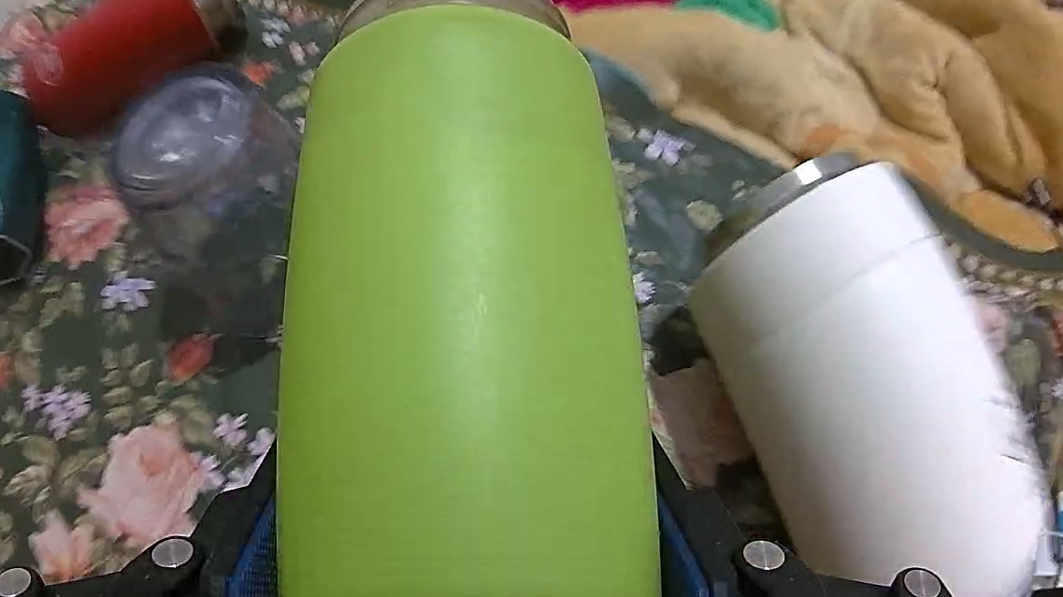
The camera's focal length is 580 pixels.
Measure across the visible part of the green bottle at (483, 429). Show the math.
Physical size ≈ 5.7 cm
Edges: (280, 436), (647, 425)
Size in the image = √((647 - 280)² + (436 - 425)²) = 367 px
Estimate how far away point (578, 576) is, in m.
0.07
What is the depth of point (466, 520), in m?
0.07
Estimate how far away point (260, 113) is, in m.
0.16
